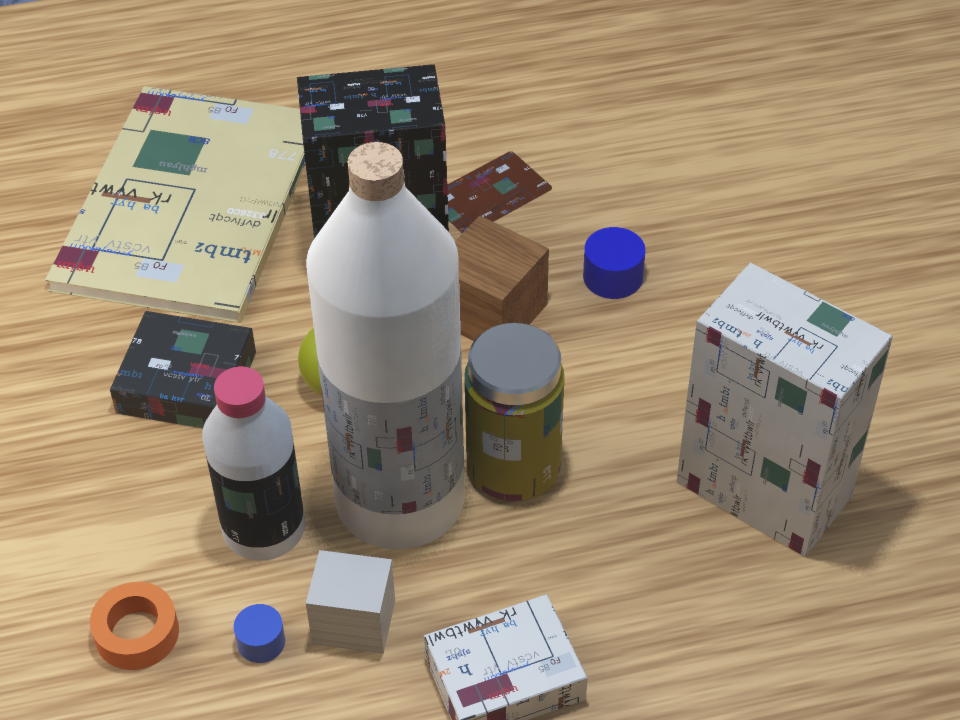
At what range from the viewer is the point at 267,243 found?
1.352 m

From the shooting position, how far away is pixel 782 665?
1.128 metres

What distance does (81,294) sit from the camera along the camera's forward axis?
1.335 meters

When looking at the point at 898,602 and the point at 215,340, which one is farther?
the point at 215,340

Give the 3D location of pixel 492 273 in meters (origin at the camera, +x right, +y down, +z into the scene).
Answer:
(0.009, -0.061, 1.265)

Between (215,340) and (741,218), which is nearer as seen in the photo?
(215,340)

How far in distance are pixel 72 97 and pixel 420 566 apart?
54.8 centimetres

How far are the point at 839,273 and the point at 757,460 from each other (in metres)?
0.254

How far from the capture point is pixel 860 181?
1.406 metres

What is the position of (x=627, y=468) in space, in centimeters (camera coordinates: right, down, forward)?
(10.1, 7.4, 122.8)

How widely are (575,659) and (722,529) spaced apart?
157 mm

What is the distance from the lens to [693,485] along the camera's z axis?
1.209 meters

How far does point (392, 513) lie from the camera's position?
115.6cm

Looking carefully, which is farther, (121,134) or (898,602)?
(121,134)

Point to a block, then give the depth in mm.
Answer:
(499,277), 1262 mm

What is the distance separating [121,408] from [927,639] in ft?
1.857

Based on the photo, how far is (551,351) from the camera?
114.1 centimetres

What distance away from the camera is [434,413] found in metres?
1.092

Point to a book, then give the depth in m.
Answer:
(185, 206), 1.376 m
